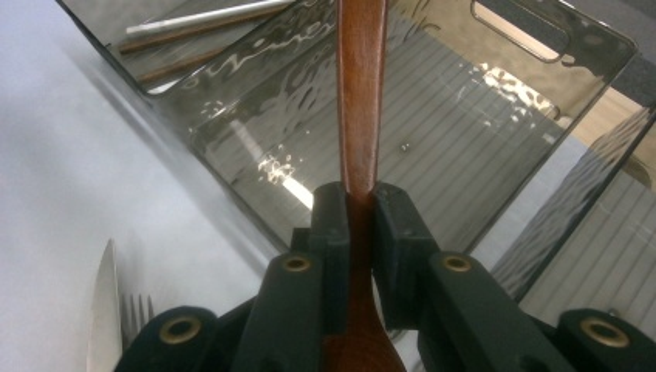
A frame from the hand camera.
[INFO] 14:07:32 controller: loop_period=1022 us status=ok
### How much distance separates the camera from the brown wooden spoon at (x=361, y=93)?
Depth: 86mm.

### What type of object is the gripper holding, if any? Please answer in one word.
Utensil

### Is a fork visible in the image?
Yes, a fork is visible in the image.

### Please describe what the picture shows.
A black gripper holds a brown wooden utensil above a translucent grey tray, with a knife and a fork lying on a white surface to the left.

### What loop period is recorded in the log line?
The recorded loop period is 1022 us.

